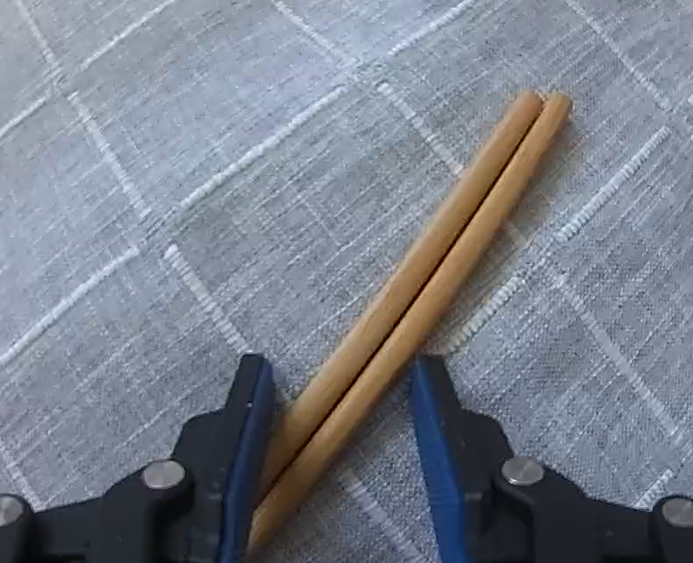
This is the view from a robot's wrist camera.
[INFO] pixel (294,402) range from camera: 5.0 inches
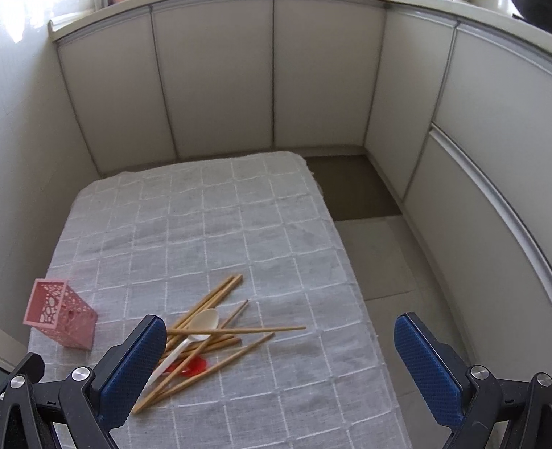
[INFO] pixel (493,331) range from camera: 16.8 inches
